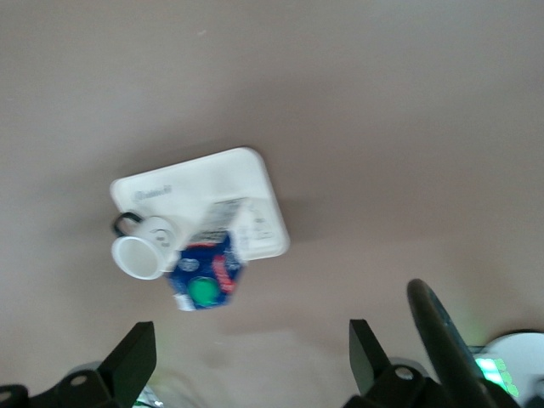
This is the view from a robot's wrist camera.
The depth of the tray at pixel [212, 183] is 591 millimetres.
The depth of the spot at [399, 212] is 558 millimetres.
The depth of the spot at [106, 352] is 915 millimetres.
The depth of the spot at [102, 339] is 889 millimetres.
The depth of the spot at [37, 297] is 853 millimetres.
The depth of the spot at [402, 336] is 686 millimetres.
